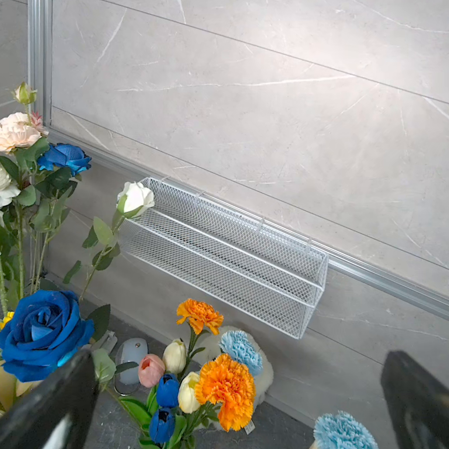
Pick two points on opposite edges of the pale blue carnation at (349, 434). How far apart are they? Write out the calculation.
Real span ≈ 6.6 cm
Edge pixels: (314, 434), (371, 434)
Span in the image = 371 − 314 = 57 px
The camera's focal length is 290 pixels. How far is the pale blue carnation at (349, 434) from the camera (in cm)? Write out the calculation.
Depth = focal length × real span ÷ span in the image = 290 × 6.6 ÷ 57 = 33.6 cm
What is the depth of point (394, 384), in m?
0.090
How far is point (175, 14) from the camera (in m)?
0.573
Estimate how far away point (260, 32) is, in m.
0.531
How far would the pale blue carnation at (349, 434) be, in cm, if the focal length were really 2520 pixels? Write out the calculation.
Depth = focal length × real span ÷ span in the image = 2520 × 6.6 ÷ 57 = 291.8 cm
